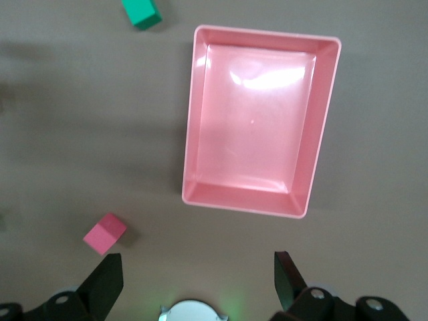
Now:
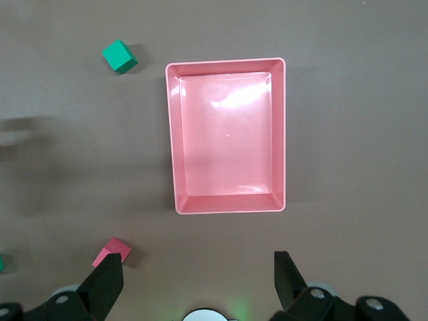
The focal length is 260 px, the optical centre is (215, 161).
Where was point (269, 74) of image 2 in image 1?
[314, 57]
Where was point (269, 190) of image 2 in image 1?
[288, 191]
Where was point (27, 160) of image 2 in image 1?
[24, 114]
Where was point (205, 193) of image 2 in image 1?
[216, 182]
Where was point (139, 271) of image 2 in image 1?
[132, 252]
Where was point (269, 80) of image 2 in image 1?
[313, 65]
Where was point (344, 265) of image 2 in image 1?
[353, 282]
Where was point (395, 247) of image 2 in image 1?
[415, 273]
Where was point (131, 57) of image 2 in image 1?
[155, 12]
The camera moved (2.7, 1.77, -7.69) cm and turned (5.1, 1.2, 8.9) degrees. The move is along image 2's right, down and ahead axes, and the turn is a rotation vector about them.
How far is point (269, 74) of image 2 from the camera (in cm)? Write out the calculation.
Match in image 1: (314, 57)
Lens distortion: small
Corrected for the turn = (314, 57) rotated by (-5.1, -1.2, -8.9) degrees = (290, 71)
Disparity in x = 290 - 269 = 21 px
Pixels from centre = 290 - 215 = 75 px
Depth = (focal length * move right - pixels from centre * move ahead) / disparity = (260 * 2.7 - 75 * (-7.69)) / 21 = (702 - (-576.75)) / 21 = 1278.75 / 21 = 60.9 cm
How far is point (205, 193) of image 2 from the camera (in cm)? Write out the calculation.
Match in image 1: (216, 182)
Lens distortion: small
Corrected for the turn = (216, 182) rotated by (-5.1, -1.2, -8.9) degrees = (216, 205)
Disparity in y = 205 - 193 = 12 px
Pixels from centre = 205 - 161 = 44 px
Depth = (focal length * move down - pixels from centre * move ahead) / disparity = (260 * 1.77 - 44 * (-7.69)) / 12 = (460.2 - (-338.36)) / 12 = 798.56 / 12 = 66.5 cm
